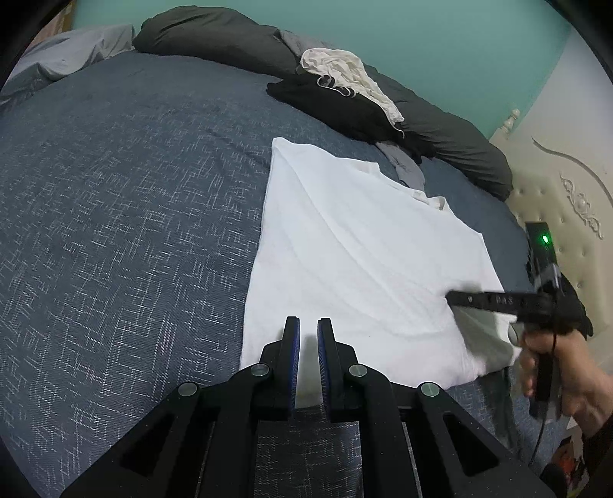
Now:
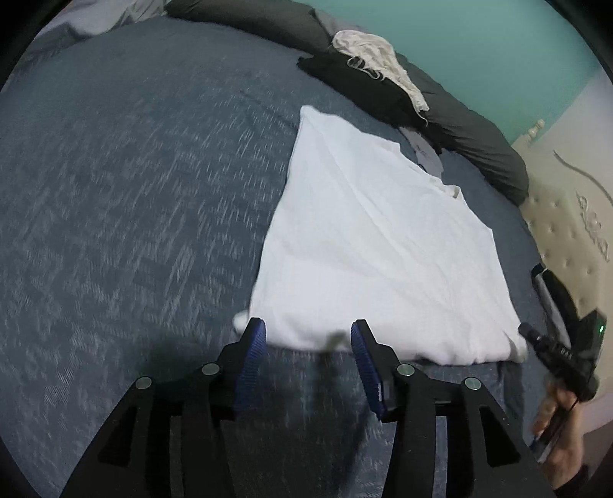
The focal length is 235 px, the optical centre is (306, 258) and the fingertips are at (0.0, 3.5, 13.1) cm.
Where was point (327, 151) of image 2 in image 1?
[301, 186]
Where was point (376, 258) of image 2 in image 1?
[363, 298]
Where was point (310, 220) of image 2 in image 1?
[290, 270]
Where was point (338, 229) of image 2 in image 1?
[320, 275]
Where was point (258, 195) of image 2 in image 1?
[234, 250]
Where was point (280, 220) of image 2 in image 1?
[259, 274]
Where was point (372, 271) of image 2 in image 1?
[357, 314]
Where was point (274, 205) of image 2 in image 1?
[251, 259]
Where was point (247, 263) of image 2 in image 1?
[230, 327]
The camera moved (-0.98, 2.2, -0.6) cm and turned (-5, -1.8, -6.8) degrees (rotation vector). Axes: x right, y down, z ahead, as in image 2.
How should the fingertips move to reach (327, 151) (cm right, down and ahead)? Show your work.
Match in image 1: (301, 186)
Lens distortion: too large to triangulate
Estimated depth ≈ 23.7 cm
Right of the camera ≈ 2.3 cm
Down from the camera ≈ -11.7 cm
From the fingertips = (right, down, depth) - fingertips = (2.3, -11.7, 23.7) - (0.0, 3.5, 13.1) = (2.3, -15.2, 10.6) cm
Would the fingertips close on that exact spot? no
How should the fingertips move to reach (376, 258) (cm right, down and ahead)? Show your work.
Match in image 1: (363, 298)
Lens distortion: too large to triangulate
Estimated depth ≈ 19.3 cm
Right of the camera ≈ 6.0 cm
Down from the camera ≈ 0.0 cm
From the fingertips = (right, down, depth) - fingertips = (6.0, 0.0, 19.3) - (0.0, 3.5, 13.1) = (6.0, -3.5, 6.2) cm
Would the fingertips close on that exact spot? no
